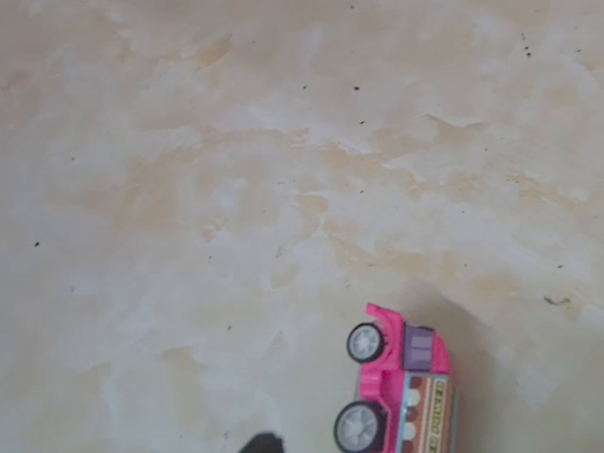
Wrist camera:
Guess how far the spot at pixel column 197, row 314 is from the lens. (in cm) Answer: 25.0cm
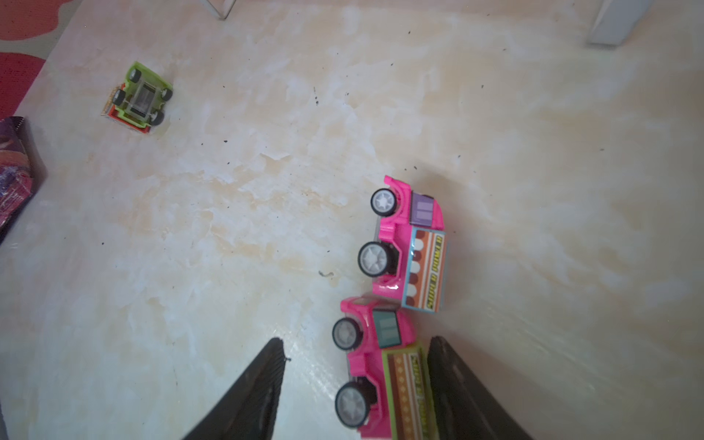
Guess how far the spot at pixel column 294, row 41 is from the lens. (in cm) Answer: 19.0cm
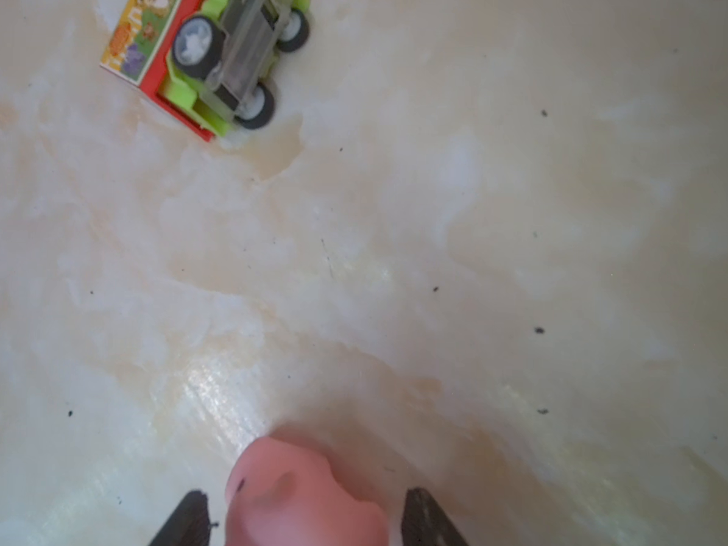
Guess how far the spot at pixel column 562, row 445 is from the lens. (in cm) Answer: 10.9cm
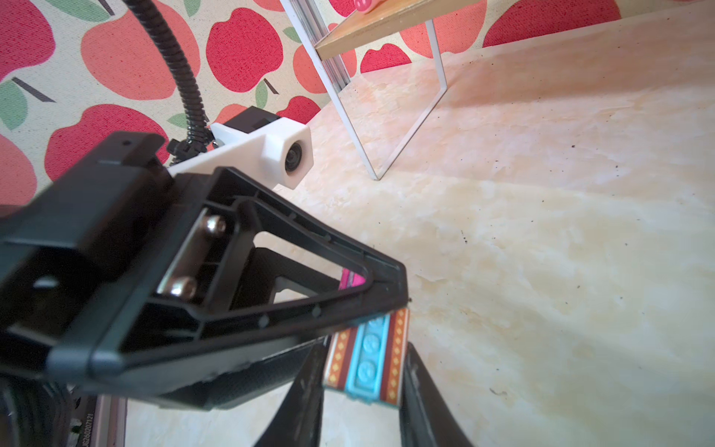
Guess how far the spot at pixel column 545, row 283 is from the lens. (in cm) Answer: 17.4cm
